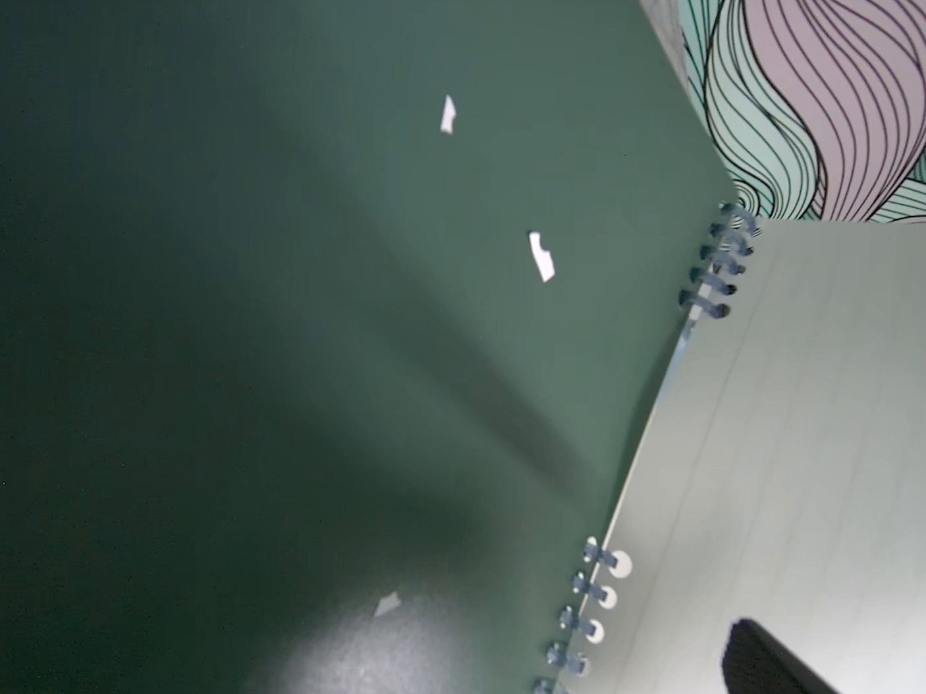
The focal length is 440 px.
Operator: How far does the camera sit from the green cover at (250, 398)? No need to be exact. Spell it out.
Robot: eight centimetres
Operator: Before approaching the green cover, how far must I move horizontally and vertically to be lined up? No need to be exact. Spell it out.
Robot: four centimetres left / five centimetres up
